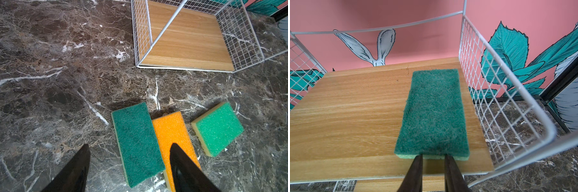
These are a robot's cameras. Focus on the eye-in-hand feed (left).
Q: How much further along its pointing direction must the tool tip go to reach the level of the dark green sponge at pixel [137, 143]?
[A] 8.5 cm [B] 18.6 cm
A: A
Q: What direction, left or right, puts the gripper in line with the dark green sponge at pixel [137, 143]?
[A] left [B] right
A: B
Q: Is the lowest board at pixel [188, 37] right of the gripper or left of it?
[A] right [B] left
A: A
